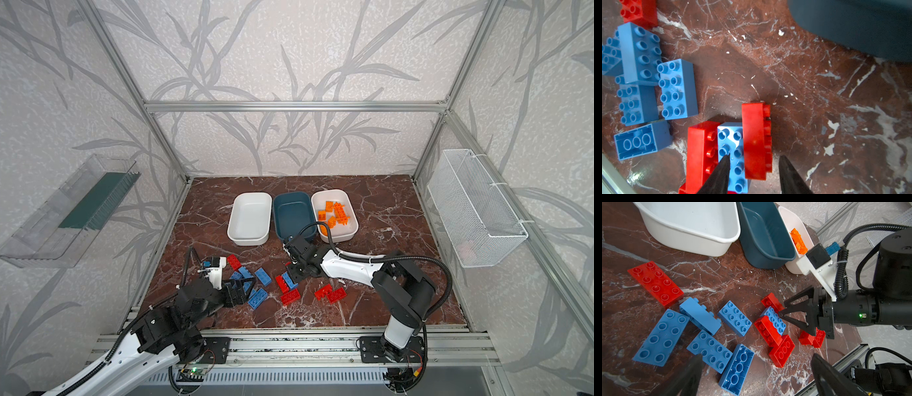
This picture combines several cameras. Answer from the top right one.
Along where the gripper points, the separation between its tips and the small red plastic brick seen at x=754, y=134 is 1.4 cm.
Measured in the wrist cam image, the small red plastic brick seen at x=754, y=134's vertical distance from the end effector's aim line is 1.5 cm up.
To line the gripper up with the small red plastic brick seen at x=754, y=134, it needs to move 0.2 cm to the right.
